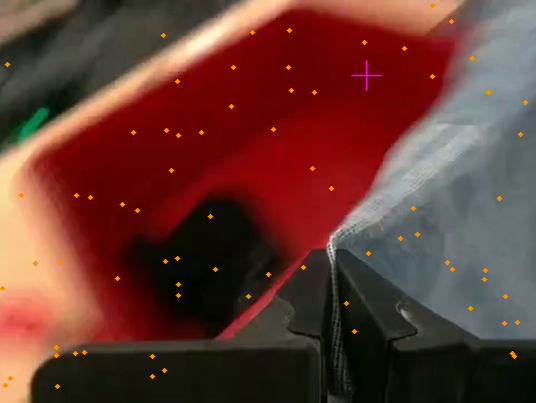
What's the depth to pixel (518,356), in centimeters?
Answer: 3.3 centimetres
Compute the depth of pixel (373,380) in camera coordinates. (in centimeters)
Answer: 6.5 centimetres
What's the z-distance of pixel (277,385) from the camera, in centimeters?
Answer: 3.6 centimetres
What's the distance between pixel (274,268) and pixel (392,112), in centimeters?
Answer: 33.7 centimetres
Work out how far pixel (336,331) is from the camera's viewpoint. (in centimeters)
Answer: 9.1 centimetres
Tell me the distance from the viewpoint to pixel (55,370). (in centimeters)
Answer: 3.7 centimetres
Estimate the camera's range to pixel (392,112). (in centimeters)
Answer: 61.4 centimetres
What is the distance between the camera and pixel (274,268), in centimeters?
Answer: 52.4 centimetres
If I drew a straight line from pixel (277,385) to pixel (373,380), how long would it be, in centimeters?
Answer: 3.8 centimetres
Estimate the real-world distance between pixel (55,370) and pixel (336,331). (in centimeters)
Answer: 6.8 centimetres
